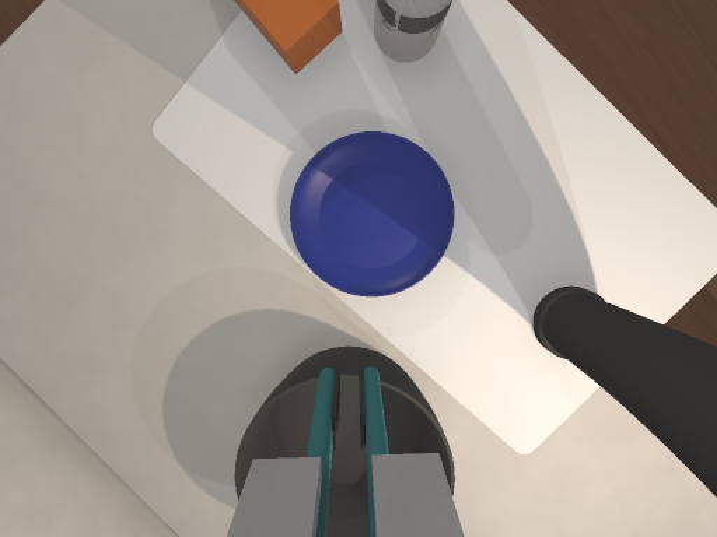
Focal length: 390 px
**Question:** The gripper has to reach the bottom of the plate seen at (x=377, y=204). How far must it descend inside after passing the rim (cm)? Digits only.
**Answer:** 2.3

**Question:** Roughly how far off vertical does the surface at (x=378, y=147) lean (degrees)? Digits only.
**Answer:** 60

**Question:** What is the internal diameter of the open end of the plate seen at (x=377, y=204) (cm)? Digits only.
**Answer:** 18.8

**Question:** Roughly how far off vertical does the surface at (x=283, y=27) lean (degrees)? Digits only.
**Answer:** 90

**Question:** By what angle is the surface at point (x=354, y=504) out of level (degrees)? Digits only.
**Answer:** 82

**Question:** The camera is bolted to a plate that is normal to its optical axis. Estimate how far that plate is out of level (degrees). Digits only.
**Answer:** 8

